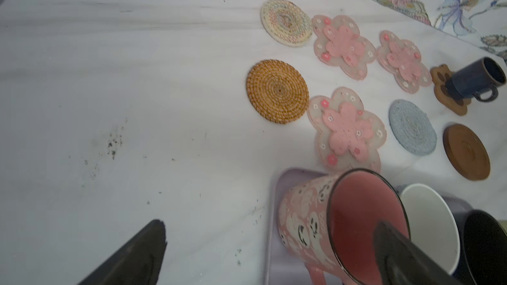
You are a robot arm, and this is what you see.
Operator: Check whether the pink cup at [360, 223] sits less than 10 inches away from the jaw tips. Write 1 for yes and 0 for no.
Robot: 1
